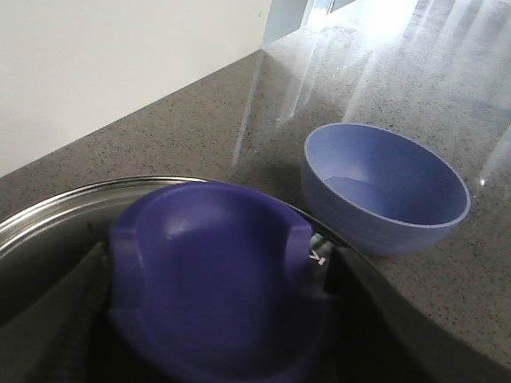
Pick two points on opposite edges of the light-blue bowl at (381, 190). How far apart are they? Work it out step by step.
Real size ≈ 14.4 cm
Opposite edges: (308, 136), (445, 236)
Size in pixels = √((445 − 308)² + (236 − 136)²) = 170 px
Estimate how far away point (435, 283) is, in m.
0.386
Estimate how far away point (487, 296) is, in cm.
38.5
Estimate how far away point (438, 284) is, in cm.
38.5
